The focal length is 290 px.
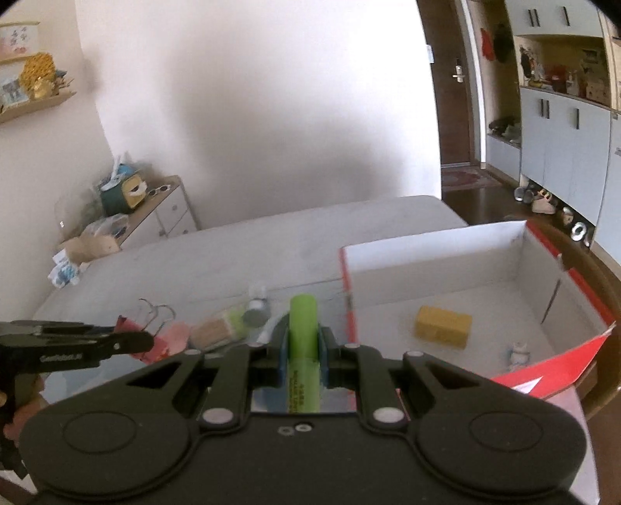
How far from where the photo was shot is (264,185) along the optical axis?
4.131ft

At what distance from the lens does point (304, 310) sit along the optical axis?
0.434 ft

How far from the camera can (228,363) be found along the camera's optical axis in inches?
3.21

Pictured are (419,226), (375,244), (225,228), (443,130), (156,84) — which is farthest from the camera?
(443,130)

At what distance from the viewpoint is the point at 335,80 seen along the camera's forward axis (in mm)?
997

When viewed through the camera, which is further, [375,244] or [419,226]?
[419,226]

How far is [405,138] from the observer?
112.8cm

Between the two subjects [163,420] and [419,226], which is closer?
[163,420]

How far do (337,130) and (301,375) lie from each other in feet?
3.891

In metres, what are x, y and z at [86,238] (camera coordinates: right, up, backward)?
(-0.723, 0.093, -0.760)

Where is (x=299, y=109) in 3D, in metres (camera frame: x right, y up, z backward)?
(-0.021, 0.645, -1.070)

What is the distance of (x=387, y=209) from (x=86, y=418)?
61.5 centimetres

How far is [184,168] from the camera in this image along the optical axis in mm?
1199

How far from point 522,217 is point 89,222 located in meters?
2.534

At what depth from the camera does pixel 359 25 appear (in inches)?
33.35

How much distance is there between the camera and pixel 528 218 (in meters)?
1.611

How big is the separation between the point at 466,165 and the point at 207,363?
3102 mm

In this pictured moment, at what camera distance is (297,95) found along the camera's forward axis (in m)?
1.035

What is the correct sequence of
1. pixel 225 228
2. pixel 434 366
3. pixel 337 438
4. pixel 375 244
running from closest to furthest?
pixel 337 438 → pixel 434 366 → pixel 375 244 → pixel 225 228

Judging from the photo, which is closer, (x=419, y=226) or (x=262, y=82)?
(x=419, y=226)

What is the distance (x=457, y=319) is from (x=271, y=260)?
0.344 m

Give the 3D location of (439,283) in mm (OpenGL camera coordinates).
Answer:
(181, -23, -358)

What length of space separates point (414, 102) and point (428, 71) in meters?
0.163
